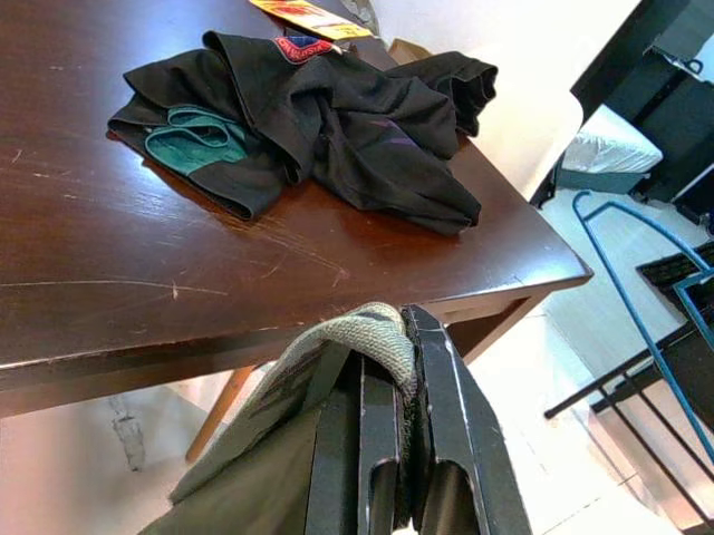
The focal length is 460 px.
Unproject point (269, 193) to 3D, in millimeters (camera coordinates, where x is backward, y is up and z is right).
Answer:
(-319, 52, -62)

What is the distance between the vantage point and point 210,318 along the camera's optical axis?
9.53 inches

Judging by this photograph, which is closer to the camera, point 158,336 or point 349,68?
point 158,336

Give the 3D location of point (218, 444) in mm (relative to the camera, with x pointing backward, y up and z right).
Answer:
(-114, -44, -35)

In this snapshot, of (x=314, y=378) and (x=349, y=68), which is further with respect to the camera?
(x=349, y=68)

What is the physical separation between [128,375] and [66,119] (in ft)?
0.585

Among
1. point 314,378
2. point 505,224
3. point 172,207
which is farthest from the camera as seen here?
point 505,224

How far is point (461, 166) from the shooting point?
0.536 m

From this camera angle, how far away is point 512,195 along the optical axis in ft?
1.810

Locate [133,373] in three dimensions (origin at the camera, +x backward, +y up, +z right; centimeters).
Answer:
(-22.9, -5.3, -11.2)

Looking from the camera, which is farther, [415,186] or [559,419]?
[559,419]

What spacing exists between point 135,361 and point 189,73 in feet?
0.693

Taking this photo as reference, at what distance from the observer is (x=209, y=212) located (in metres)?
0.293

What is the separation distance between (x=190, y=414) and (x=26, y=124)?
2.630ft

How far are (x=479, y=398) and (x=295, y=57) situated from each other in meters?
0.358

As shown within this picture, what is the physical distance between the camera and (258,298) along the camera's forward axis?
0.265 m

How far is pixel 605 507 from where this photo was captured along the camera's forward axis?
49.89 inches

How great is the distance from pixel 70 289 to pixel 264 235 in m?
0.117

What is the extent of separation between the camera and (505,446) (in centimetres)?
6.9

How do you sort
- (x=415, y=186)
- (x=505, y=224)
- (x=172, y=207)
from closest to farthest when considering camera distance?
(x=172, y=207) < (x=415, y=186) < (x=505, y=224)

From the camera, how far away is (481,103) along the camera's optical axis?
557 mm

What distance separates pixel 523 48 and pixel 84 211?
0.736 meters

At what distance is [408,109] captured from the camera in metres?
0.429
